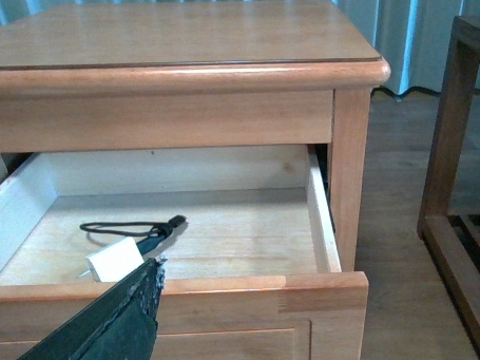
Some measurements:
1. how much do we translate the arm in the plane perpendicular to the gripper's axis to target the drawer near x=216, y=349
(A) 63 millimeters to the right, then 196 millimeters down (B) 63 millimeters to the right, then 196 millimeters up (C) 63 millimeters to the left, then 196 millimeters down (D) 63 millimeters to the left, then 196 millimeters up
C
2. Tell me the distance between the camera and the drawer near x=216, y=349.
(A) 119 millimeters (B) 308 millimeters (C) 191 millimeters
B
